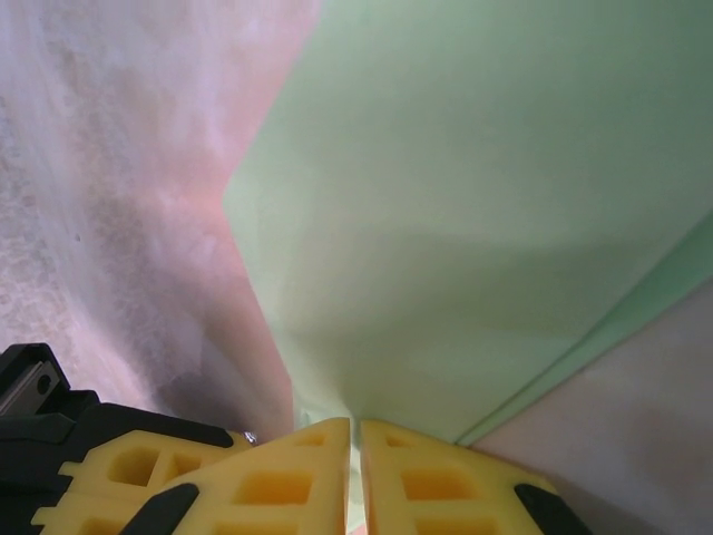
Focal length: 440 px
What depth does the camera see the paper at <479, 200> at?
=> approximately 6.0 centimetres
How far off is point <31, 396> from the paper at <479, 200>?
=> approximately 13.7 centimetres
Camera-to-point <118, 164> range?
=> approximately 13.2 centimetres
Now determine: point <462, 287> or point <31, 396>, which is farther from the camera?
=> point <31, 396>
